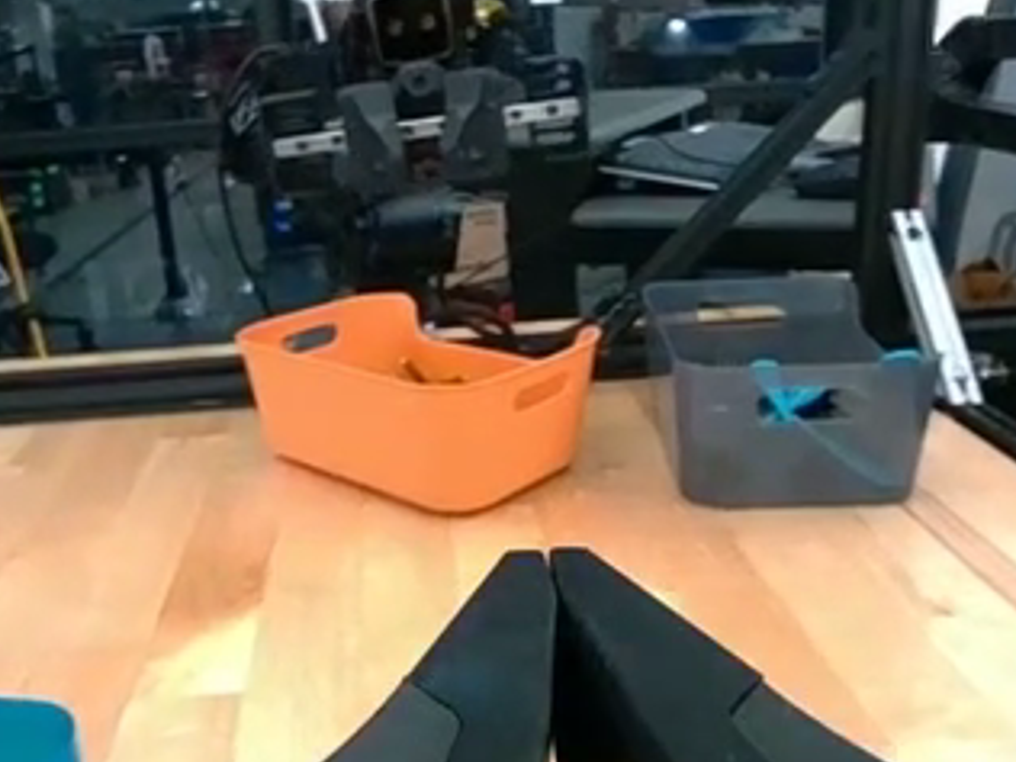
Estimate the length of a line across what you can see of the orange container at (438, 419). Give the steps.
True span ≈ 19.8 cm
Edges: (249, 372), (578, 431)
Apparent span = √((578 − 249)² + (431 − 372)²) = 334 px
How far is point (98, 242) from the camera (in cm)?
364.0
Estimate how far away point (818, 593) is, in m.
0.467
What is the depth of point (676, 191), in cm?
110.5
